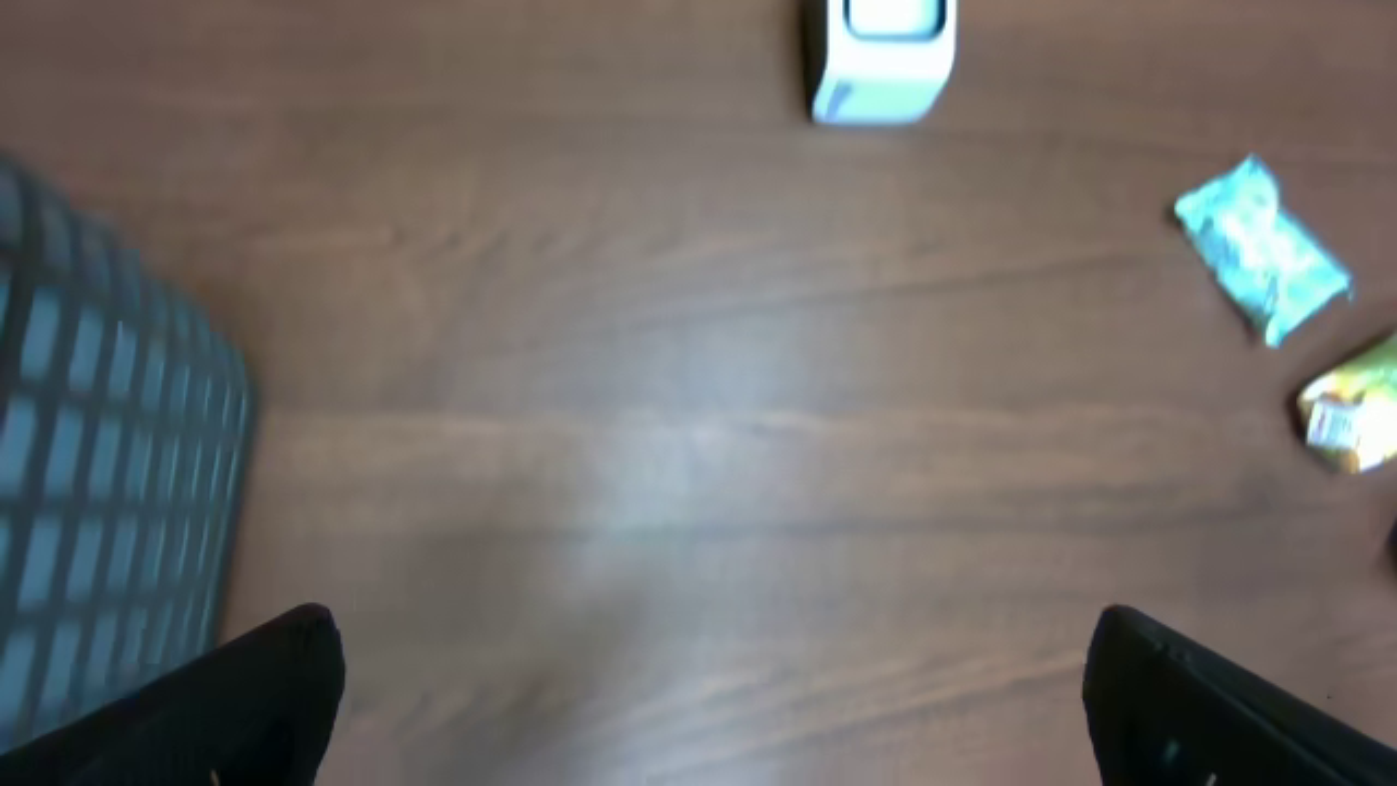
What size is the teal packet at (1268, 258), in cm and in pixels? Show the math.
Real size: about 11.9 cm
Edges: (1210, 183), (1310, 312)
Apparent size = sqrt((1310 - 1210)^2 + (312 - 183)^2) = 163 px
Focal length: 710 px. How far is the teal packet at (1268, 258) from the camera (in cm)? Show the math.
Depth = focal length * real size / apparent size = 710 * 11.9 / 163 = 51.8 cm
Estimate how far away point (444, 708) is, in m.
0.414
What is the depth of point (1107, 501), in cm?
49.9
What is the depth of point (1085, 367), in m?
0.514
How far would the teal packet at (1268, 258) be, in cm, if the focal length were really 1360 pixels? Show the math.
Depth = focal length * real size / apparent size = 1360 * 11.9 / 163 = 99.3 cm
